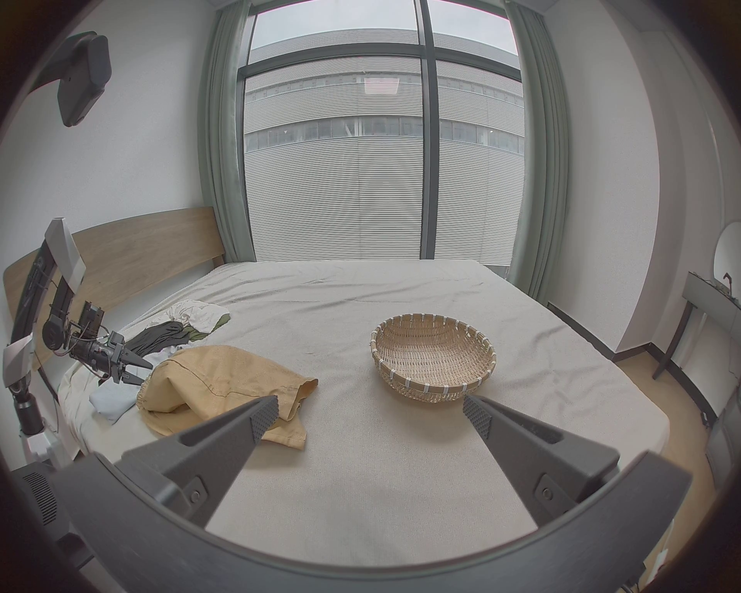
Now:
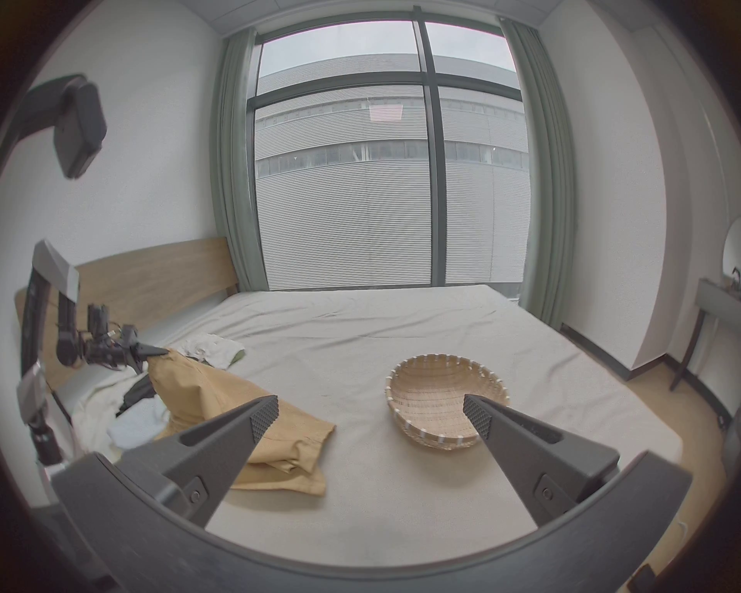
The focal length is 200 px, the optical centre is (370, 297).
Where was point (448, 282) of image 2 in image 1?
[437, 255]
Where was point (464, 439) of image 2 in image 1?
[450, 389]
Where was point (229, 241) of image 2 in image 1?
[215, 211]
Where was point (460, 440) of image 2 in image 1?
[446, 390]
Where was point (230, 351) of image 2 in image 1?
[215, 315]
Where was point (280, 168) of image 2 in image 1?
[269, 142]
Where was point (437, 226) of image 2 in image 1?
[429, 203]
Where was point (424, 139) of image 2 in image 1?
[419, 116]
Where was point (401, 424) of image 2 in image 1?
[385, 375]
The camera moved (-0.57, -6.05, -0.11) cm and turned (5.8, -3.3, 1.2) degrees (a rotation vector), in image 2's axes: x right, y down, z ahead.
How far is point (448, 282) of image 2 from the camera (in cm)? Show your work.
Match in image 1: (437, 255)
Lens distortion: small
Corrected for the turn = (437, 255) rotated by (-5.8, 3.3, -1.2) degrees = (448, 274)
Shift in y = 274 - 282 = -8 px, too small to triangulate
Depth by eye ~ 140.0 cm
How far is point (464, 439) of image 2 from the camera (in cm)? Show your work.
Match in image 1: (450, 389)
Lens distortion: too large to triangulate
Depth by eye ~ 26.5 cm
